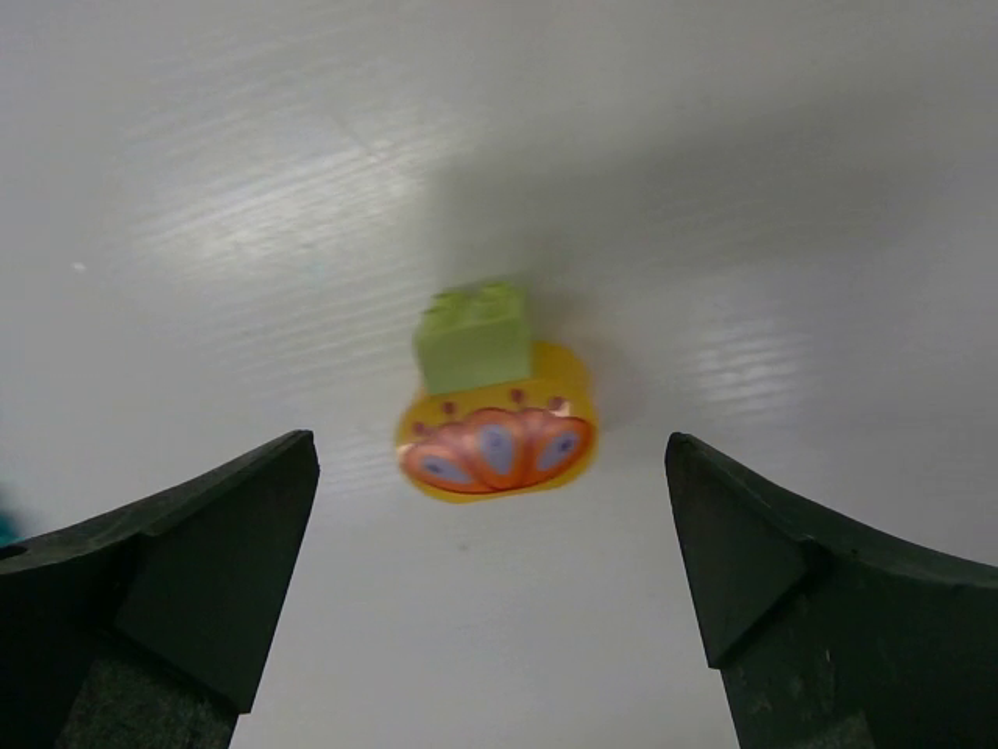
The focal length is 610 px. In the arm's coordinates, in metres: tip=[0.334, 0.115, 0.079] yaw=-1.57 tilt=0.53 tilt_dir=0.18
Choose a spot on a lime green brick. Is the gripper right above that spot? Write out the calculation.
Lime green brick: at (473, 336)
Where the gripper would land: (503, 400)
Gap right in the picture ≈ -0.009 m
Gap up in the picture ≈ 0.018 m
Picture right, in the arm's axes = (cos(yaw), sin(yaw)) = (cos(-1.57), sin(-1.57)) = (0.001, -1.000)
Picture up, in the arm's axes = (-sin(yaw), cos(yaw)) = (1.000, 0.001)
Move = gap right × picture right + gap up × picture up = -0.009 × (0.001, -1.000) + 0.018 × (1.000, 0.001) = (0.018, 0.009) m
Target = tip + move = (0.334, 0.115) + (0.018, 0.009) = (0.352, 0.124) m
Distance to move = √(0.018² + 0.009²) = 0.02012 m
Lined up (within 0.02 m)? 0.02012 ≥ 0.02, so no
